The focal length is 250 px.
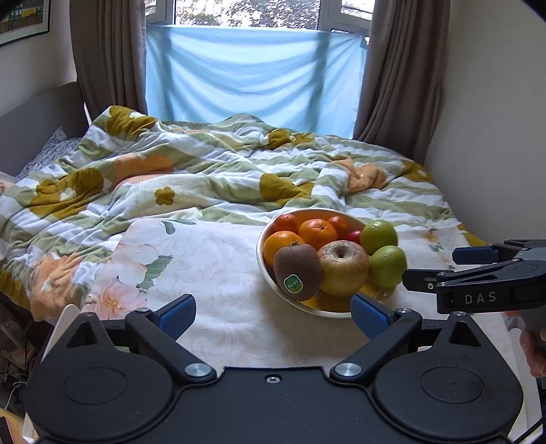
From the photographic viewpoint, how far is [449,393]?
0.142 feet

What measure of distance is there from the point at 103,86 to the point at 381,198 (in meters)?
1.540

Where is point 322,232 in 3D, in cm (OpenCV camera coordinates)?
(6.6, -0.9, 33.9)

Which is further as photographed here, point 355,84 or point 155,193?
point 355,84

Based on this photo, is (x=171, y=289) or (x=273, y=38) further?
(x=273, y=38)

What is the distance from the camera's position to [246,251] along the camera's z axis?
36.7cm

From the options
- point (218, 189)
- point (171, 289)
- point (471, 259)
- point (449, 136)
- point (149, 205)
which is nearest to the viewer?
point (471, 259)

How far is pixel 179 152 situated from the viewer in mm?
833

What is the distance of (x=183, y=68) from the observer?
1.181 meters

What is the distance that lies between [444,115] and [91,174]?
63.79 inches

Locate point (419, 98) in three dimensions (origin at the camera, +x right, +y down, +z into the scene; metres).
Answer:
(0.809, -0.774, 1.076)

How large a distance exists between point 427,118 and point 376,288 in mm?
1281

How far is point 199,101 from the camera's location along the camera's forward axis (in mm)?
1326

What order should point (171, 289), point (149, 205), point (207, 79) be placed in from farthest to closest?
point (207, 79) → point (149, 205) → point (171, 289)

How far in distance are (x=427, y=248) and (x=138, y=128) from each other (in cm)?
104.1

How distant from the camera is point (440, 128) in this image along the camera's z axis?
103.9 centimetres

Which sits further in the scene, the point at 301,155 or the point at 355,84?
the point at 355,84

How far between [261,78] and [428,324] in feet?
4.915

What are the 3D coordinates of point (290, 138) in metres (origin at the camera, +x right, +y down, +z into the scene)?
(0.080, -0.467, 1.119)

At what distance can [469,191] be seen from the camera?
860 mm

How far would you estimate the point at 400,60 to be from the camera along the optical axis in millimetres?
950

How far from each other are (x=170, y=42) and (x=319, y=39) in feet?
2.794

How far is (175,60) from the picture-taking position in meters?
1.144
